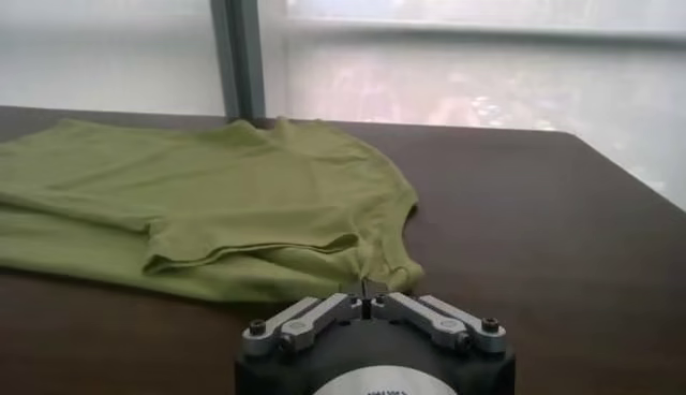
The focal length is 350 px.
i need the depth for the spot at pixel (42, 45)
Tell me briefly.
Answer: Depth: 807 millimeters.
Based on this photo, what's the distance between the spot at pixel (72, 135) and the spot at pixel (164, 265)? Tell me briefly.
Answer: Estimated: 428 millimeters.
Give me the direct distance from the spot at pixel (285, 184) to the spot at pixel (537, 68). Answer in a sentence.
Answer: My estimate is 668 millimeters.
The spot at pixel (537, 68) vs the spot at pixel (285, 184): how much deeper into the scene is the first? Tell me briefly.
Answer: 356 millimeters behind.
